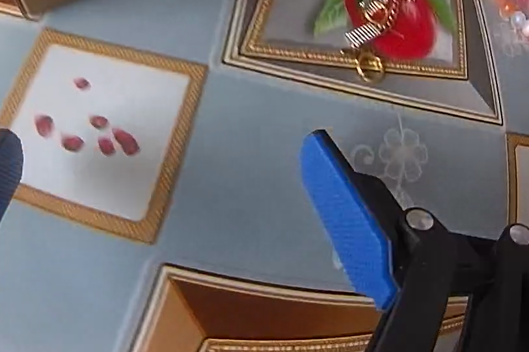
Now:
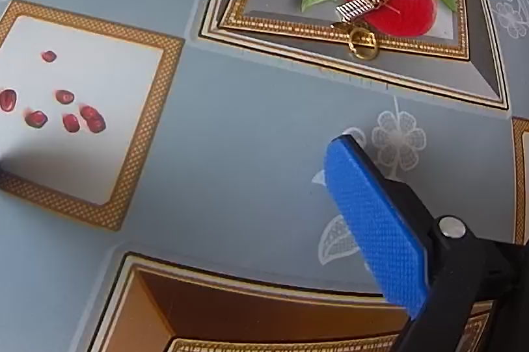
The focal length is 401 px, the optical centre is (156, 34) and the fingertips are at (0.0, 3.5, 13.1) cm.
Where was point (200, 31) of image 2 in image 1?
[222, 58]
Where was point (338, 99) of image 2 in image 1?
[348, 119]
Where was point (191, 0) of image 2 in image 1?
[213, 28]
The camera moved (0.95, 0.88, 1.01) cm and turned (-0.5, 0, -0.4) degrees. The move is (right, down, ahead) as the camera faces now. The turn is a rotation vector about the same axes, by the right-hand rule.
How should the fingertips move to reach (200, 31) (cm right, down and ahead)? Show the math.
Match in image 1: (222, 58)
Lens distortion: small
With the camera's turn undone = (222, 58) rotated by (0.5, 0, 0.4) degrees = (222, 55)
Parallax in y = 55 - 31 = 24 px
Pixels from centre = 55 - 34 = 21 px
Depth = (focal length * move down - pixels from centre * move ahead) / parallax = (401 * 0.88 - 21 * 1.01) / 24 = (352.88 - 21.21) / 24 = 331.67 / 24 = 13.8 cm
Right of the camera = (x - centre x) * depth / focal length = (200 - 156) * 13.8 / 401 = 1.5 cm
Down from the camera = (y - centre y) * depth / focal length = (31 - 34) * 13.8 / 401 = -0.1 cm
Offset = (right, down, depth) - fingertips = (1.5, -0.1, 13.8) - (0.0, 3.5, 13.1) = (1.5, -3.6, 0.7) cm
Is that point where the fingertips would close? no
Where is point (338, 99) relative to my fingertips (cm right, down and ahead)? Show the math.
Match in image 1: (348, 119)
Lens distortion: too large to triangulate
Depth ~ 12.0 cm
Right of the camera ~ 5.9 cm
Down from the camera ~ 2.1 cm
Offset = (right, down, depth) - fingertips = (5.9, 2.1, 12.0) - (0.0, 3.5, 13.1) = (5.9, -1.4, -1.1) cm
Is that point where the fingertips would close? no
